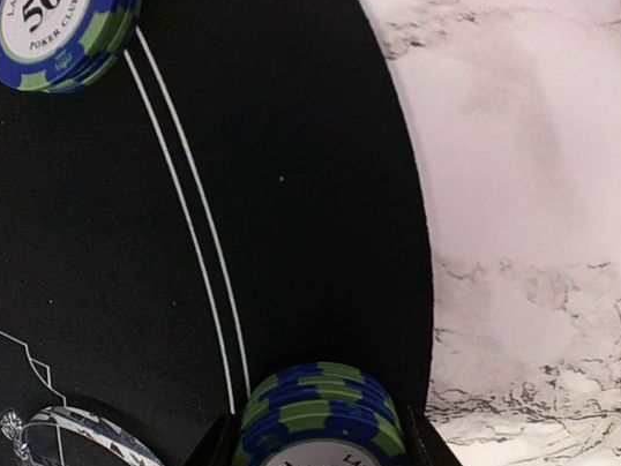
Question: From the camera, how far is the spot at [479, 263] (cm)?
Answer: The camera is 9.0 cm from the spot at [479, 263].

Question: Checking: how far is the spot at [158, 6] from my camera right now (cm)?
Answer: The camera is 7.6 cm from the spot at [158, 6].

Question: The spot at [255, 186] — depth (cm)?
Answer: Approximately 8.5 cm.

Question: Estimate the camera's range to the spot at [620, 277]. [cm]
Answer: Depth: 9.0 cm.

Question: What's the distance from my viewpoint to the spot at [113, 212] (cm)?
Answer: 8.6 cm.

